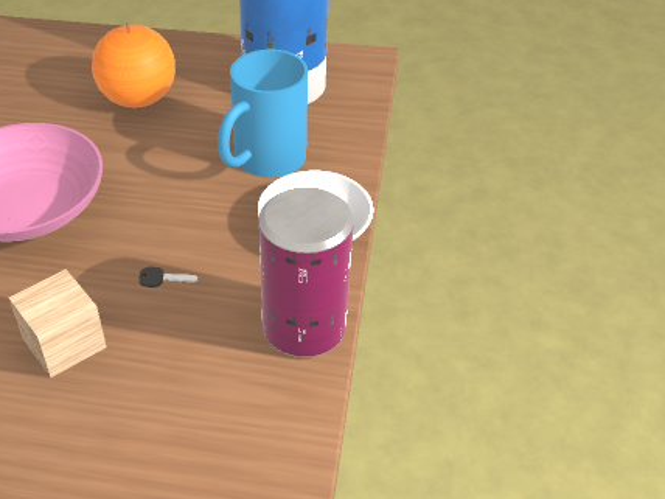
Does the can at (305, 269) lie beyond 80 centimeters of the camera? Answer yes or no.
no

Given the block at (58, 322) and the surface at (288, 117), return the one farther from the camera.
Probably the surface at (288, 117).

What's the camera's distance to the key at (159, 277)?
The key at (159, 277) sits about 72.1 centimeters away.

how far the surface at (246, 56) from the key at (159, 277)
I'd say 22.3 centimeters.

Camera distance of the bowl at (16, 181)?
That's 80.1 centimeters.

